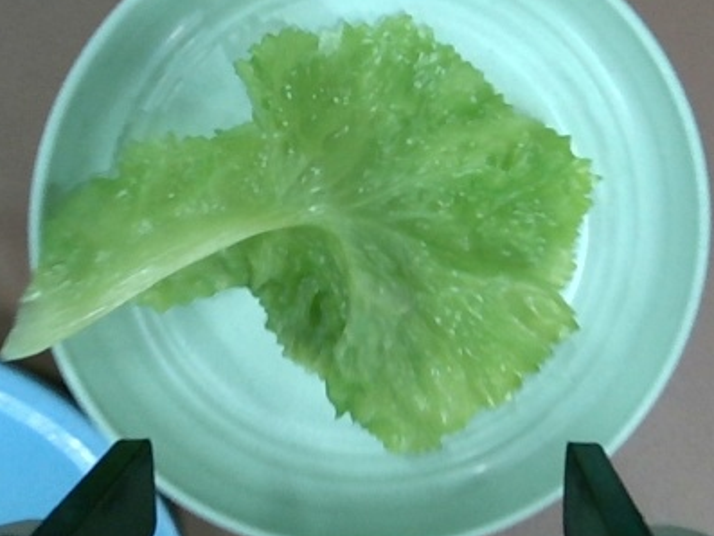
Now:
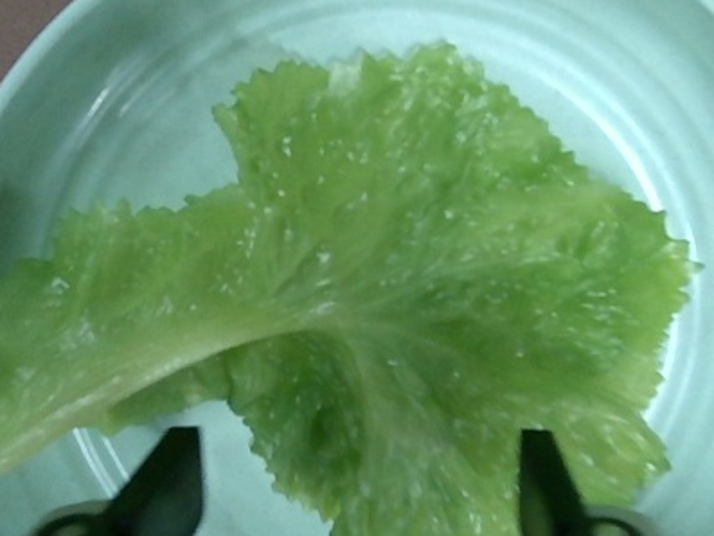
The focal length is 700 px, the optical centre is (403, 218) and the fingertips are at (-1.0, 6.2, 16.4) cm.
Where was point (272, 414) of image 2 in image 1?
[281, 298]
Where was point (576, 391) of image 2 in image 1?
[508, 272]
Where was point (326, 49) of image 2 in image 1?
[316, 20]
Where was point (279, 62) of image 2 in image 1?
[281, 29]
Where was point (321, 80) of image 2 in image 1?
[312, 42]
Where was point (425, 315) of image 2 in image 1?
[393, 214]
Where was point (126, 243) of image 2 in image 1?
[173, 163]
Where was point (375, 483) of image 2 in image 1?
[357, 333]
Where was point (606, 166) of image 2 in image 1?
[529, 105]
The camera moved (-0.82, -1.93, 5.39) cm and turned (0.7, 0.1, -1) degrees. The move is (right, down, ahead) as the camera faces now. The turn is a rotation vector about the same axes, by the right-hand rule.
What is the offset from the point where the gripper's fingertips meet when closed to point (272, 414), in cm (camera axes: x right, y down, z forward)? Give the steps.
In image 1: (281, 298)
Lens distortion: small
Without the rotation = (281, 298) rotated by (-0.7, -0.1, 1) degrees = (278, 305)
Shift in y = 305 − 414 = -109 px
Pixels from centre = 305 − 218 = 87 px
Depth = (focal length × move down − pixels from centre × move ahead) ÷ shift = (700 × (-1.93) − 87 × 5.39) ÷ (-109) = (-1351 − 468.93) ÷ (-109) = -1819.93 ÷ (-109) = 16.7 cm
Right of the camera = (x − centre x) × depth ÷ focal length = (272 − 403) × 16.7 ÷ 700 = -3.1 cm
Down from the camera = (y − centre y) × depth ÷ focal length = (414 − 218) × 16.7 ÷ 700 = 4.7 cm
From the fingertips = (right, down, depth) − fingertips = (-3.1, 4.7, 16.7) − (-1.0, 6.2, 16.4) = (-2.1, -1.5, 0.3) cm
Between the fingers? maybe
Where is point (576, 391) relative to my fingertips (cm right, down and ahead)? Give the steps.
In image 1: (508, 272)
Lens distortion: small
Without the rotation = (508, 272) rotated by (-0.7, -0.1, 1) degrees = (506, 282)
Shift in y = 282 − 391 = -109 px
Pixels from centre = 282 − 218 = 64 px
Depth = (focal length × move down − pixels from centre × move ahead) ÷ shift = (700 × (-1.93) − 64 × 5.39) ÷ (-109) = (-1351 − 344.96) ÷ (-109) = -1695.96 ÷ (-109) = 15.6 cm
Right of the camera = (x − centre x) × depth ÷ focal length = (576 − 403) × 15.6 ÷ 700 = 3.9 cm
Down from the camera = (y − centre y) × depth ÷ focal length = (391 − 218) × 15.6 ÷ 700 = 3.9 cm
From the fingertips = (right, down, depth) − fingertips = (3.9, 3.9, 15.6) − (-1.0, 6.2, 16.4) = (4.9, -2.3, -0.8) cm
Between the fingers? no
